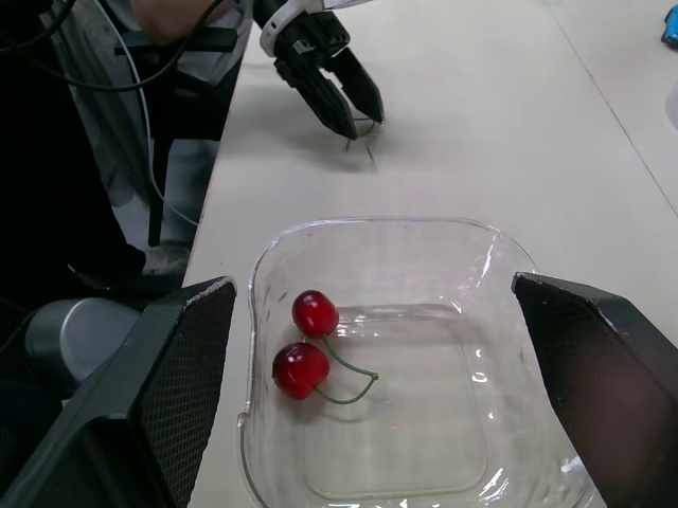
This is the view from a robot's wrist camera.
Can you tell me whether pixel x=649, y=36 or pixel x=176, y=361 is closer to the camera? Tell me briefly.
Between pixel x=176, y=361 and pixel x=649, y=36, the nearer to the camera turns out to be pixel x=176, y=361.

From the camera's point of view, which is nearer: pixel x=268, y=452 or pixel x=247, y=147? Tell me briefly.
Of pixel x=247, y=147 and pixel x=268, y=452, the one nearer the lens is pixel x=268, y=452.

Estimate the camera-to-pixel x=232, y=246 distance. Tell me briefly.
Along the camera's viewing axis, pixel x=232, y=246 is 31.7 centimeters out.

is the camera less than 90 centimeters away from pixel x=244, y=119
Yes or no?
yes

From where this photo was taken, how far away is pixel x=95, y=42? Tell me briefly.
The camera is separated from pixel x=95, y=42 by 80.1 centimeters.

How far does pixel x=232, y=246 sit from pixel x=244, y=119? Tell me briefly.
The distance of pixel x=244, y=119 from pixel x=232, y=246 is about 15.4 centimeters.

